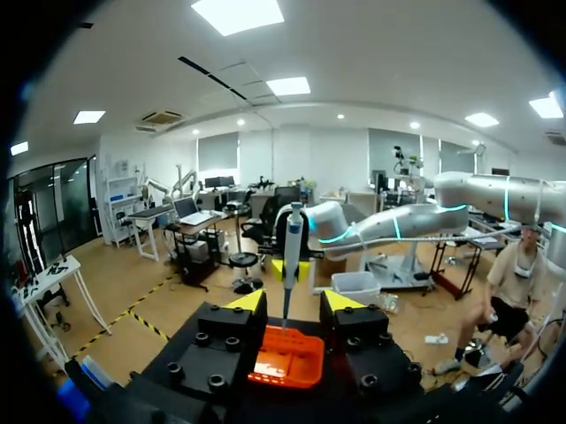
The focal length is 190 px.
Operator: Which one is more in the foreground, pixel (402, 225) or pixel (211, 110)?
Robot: It looks like pixel (402, 225) is nearer.
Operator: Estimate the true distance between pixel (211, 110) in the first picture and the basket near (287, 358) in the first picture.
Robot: Around 4.14m, point to point.
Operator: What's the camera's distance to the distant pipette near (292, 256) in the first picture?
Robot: Roughly 0.29m from the viewpoint.
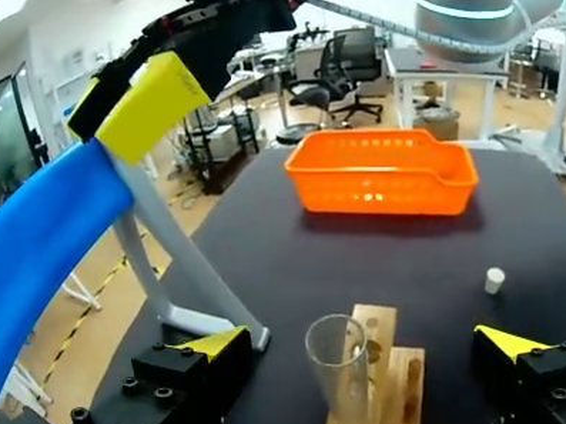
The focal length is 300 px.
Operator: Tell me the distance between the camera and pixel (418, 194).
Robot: 0.41m, roughly.
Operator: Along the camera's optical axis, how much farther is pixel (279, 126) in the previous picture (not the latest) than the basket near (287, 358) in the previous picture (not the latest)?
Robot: About 4.30m further away.
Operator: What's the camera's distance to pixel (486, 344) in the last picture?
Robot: It's about 0.08m away.
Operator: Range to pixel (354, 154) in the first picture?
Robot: 4.56m from the camera.
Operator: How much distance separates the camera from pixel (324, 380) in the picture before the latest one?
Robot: Looks like 0.35m.
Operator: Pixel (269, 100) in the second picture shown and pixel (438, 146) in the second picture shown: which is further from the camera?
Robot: I think pixel (269, 100) in the second picture shown.
